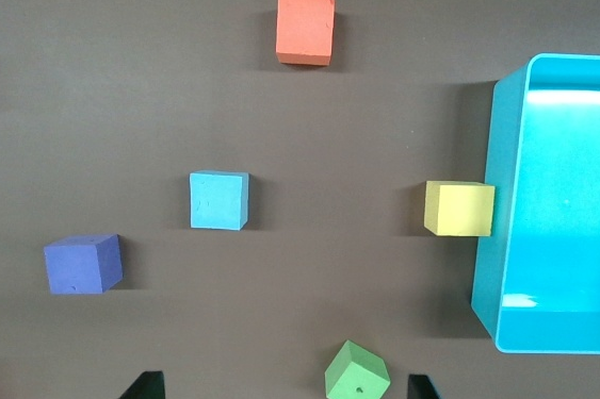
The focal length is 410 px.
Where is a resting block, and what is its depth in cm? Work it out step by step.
Position in the image: (358, 380)
Endpoints: (330, 364), (383, 394)
Size in pixels = √((383 - 330)² + (394 - 364)²) = 61 px
Actual size ≈ 8.2 cm
Distance = focal length · actual size / size in pixels = 410 · 8.2 / 61 = 55.1 cm
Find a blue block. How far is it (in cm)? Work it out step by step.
Position in the image: (83, 263)
Endpoints: (81, 235), (84, 292)
Size in pixels = √((84 - 81)² + (292 - 235)²) = 57 px
Actual size ≈ 7.3 cm
Distance = focal length · actual size / size in pixels = 410 · 7.3 / 57 = 52.5 cm
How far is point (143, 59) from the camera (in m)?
0.496
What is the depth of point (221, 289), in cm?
56.1
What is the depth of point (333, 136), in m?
0.519
